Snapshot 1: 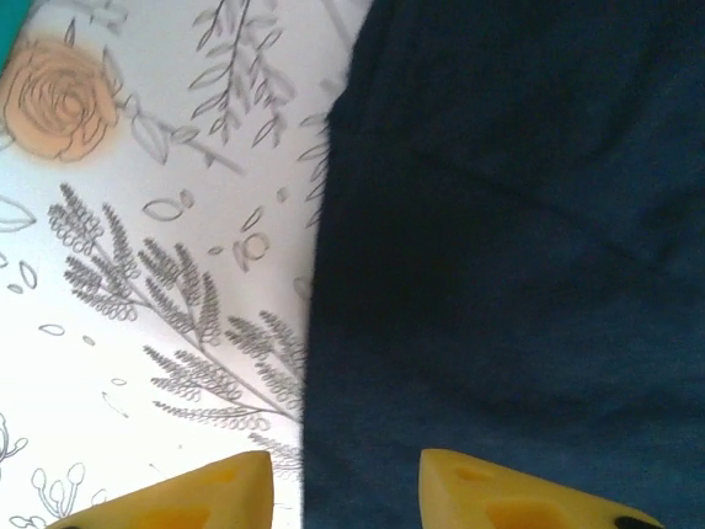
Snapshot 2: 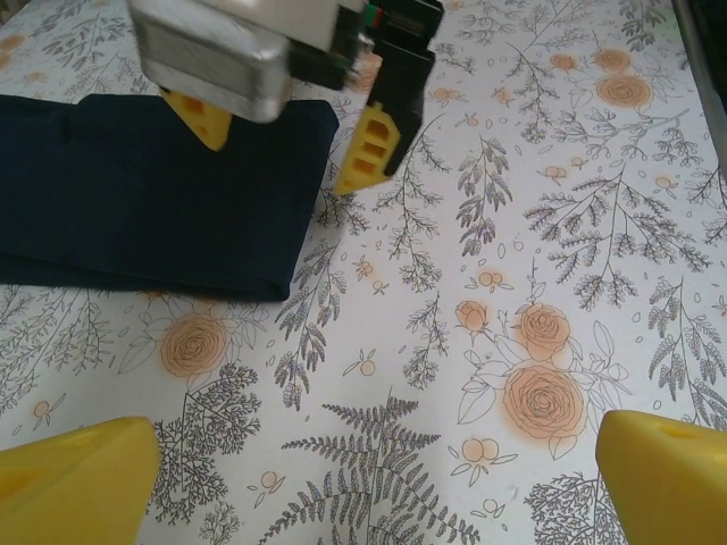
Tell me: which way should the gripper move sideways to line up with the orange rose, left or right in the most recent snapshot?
Right
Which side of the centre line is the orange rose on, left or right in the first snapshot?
Left
